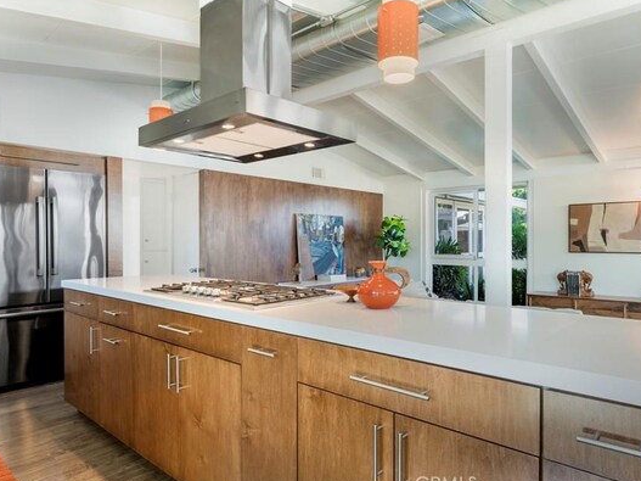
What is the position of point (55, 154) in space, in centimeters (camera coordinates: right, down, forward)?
(-242, -79, 409)

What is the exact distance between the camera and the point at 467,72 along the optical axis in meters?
4.01

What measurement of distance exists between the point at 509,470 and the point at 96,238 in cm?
409

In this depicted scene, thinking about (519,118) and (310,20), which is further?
(519,118)

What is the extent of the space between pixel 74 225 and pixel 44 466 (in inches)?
87.8

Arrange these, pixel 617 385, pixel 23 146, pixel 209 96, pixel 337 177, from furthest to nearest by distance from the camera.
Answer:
pixel 337 177
pixel 23 146
pixel 209 96
pixel 617 385

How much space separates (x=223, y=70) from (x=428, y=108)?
10.5 ft

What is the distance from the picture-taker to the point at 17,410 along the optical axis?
330 cm

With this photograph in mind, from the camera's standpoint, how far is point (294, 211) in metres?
6.22

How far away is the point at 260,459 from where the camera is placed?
1.70 m

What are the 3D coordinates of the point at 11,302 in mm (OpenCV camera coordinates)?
(-2568, 517, 3734)

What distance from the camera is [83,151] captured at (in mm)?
4213

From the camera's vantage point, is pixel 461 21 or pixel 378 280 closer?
pixel 378 280

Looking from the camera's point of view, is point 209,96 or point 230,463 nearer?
point 230,463

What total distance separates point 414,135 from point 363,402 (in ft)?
14.8

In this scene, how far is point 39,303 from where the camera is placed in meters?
3.85

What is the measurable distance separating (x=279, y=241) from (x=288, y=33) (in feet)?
12.4

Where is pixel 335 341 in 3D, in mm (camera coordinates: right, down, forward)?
(50, 340, 1465)

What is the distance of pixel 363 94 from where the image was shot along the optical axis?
4.63 metres

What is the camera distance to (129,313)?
2414mm

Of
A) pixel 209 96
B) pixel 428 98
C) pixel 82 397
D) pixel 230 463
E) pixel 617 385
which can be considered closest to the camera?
pixel 617 385

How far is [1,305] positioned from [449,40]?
4122 millimetres

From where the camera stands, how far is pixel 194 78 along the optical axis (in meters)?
4.14
